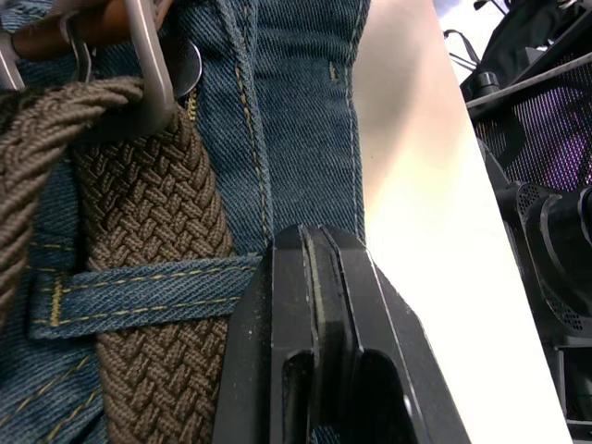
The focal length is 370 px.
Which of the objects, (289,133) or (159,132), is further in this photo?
(289,133)

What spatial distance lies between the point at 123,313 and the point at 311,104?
0.083 meters

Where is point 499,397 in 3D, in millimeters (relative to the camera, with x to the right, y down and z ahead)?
(73, 62, 127)

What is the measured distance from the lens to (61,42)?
73 millimetres

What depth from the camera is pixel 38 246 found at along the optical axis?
0.073 m

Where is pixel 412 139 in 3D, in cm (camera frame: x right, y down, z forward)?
(5.1, -3.6, 15.8)

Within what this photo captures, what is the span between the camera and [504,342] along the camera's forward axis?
138mm

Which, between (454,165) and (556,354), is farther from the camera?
(556,354)

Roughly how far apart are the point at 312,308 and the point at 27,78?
0.276 feet

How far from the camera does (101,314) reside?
7.1 cm

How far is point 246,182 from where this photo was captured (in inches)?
3.80

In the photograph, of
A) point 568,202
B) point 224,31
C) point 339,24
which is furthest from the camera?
point 568,202

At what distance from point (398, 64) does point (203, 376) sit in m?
0.164

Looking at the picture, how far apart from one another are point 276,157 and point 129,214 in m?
0.047

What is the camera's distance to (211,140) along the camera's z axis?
0.092 meters

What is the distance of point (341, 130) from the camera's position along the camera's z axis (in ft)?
0.395

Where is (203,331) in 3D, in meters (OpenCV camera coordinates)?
(-0.020, 0.023, 0.078)

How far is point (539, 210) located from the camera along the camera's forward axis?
292 mm

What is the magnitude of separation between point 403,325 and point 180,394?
1.80 inches

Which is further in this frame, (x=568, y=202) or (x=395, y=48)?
(x=568, y=202)

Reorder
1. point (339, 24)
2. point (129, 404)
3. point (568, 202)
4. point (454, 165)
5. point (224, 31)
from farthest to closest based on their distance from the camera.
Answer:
point (568, 202)
point (454, 165)
point (339, 24)
point (224, 31)
point (129, 404)

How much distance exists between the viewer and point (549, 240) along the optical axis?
0.902 ft

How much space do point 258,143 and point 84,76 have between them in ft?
0.136
